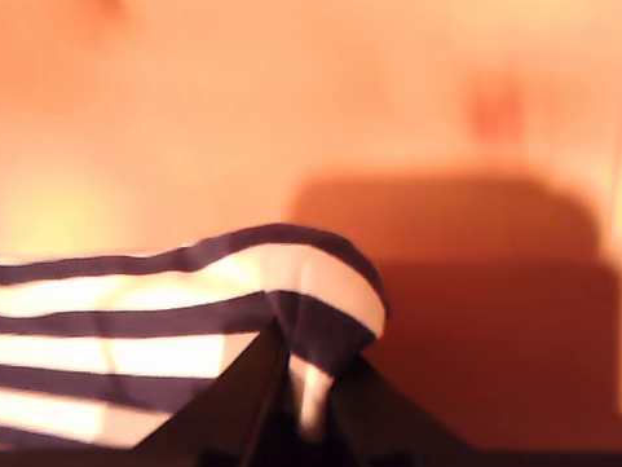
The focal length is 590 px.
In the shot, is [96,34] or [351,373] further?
[96,34]

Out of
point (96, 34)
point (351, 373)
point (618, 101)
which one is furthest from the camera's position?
point (96, 34)

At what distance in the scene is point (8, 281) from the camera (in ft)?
0.795

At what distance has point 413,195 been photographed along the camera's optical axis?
0.636 ft

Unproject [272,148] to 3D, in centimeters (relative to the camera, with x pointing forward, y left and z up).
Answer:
(21.2, 1.4, 3.1)

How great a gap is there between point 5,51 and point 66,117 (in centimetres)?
5.1

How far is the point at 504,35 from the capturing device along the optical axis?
191 mm

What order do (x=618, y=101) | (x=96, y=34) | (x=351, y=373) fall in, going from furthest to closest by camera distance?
(x=96, y=34) → (x=618, y=101) → (x=351, y=373)

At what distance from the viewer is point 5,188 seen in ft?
0.817

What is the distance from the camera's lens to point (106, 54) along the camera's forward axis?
0.793ft

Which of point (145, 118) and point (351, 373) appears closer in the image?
point (351, 373)

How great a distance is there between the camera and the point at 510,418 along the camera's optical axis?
0.581 ft

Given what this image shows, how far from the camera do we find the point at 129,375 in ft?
0.719

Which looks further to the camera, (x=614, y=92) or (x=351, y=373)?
(x=614, y=92)

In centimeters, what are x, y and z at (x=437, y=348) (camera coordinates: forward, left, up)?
(18.6, -3.9, -3.6)

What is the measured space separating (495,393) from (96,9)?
216mm

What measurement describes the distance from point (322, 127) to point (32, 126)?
132 millimetres

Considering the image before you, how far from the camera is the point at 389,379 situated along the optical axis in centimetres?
18.9

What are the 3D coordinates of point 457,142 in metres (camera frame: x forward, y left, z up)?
(0.191, -0.047, 0.029)

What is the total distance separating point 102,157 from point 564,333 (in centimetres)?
17.9

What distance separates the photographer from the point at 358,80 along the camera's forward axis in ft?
0.672

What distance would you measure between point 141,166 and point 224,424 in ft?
0.535

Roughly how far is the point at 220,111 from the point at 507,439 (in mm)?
147
